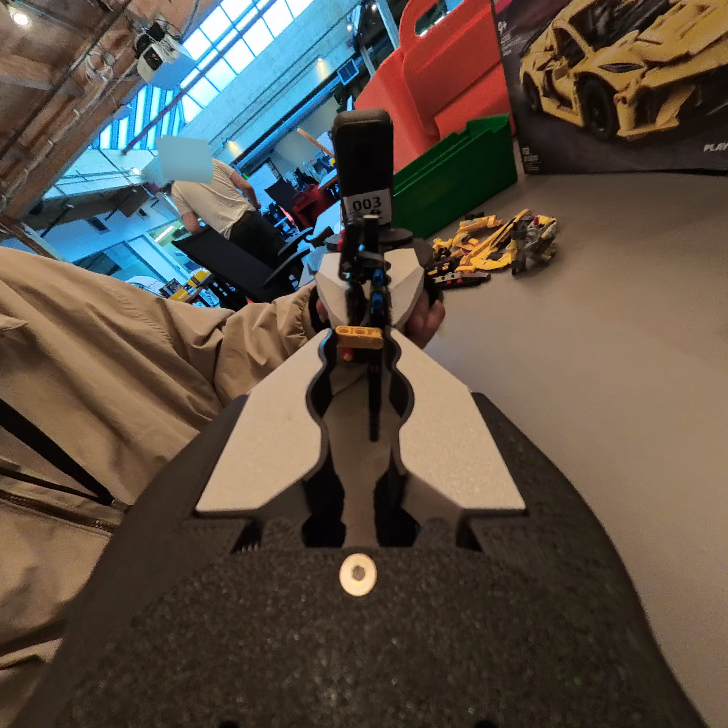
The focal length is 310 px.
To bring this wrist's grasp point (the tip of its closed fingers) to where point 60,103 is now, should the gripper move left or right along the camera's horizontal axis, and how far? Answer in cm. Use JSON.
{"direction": "left", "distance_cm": 363.9}

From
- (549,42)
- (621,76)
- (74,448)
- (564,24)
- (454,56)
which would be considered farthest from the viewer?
(454,56)

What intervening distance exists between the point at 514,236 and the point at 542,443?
23.1 centimetres

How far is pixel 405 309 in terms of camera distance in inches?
6.46

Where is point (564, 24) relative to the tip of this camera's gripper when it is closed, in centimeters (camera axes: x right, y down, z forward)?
(22.6, -36.7, 19.2)

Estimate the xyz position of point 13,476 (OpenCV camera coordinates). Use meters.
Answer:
(-0.293, 0.094, 0.255)

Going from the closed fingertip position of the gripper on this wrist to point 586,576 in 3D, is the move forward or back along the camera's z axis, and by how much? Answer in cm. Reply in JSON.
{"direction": "back", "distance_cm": 10.0}

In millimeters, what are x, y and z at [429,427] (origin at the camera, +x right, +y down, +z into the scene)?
(17, 17, 82)

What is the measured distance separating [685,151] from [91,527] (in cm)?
67.9

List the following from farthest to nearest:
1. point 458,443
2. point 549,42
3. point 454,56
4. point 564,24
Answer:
point 454,56 → point 549,42 → point 564,24 → point 458,443

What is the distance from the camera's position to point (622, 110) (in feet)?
1.10

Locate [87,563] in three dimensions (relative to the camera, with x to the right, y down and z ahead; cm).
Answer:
(-24.3, 17.5, 26.8)

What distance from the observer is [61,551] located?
26.2 centimetres

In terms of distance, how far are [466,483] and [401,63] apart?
0.84 m

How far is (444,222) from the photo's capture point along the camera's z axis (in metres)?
0.58

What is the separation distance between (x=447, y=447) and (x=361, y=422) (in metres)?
0.26

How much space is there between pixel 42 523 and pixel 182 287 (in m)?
4.02

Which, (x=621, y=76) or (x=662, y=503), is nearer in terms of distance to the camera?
(x=662, y=503)

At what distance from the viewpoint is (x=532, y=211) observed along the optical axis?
441 millimetres

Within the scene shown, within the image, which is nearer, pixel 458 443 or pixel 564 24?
pixel 458 443

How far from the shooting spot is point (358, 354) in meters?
0.16

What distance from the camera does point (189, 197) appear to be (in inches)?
79.79

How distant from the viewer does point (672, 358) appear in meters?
0.20

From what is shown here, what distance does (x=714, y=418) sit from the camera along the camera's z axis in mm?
167

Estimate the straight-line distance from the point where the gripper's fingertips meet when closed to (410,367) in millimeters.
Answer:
51

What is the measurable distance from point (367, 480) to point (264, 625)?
9.25 inches

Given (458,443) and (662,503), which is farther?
(662,503)
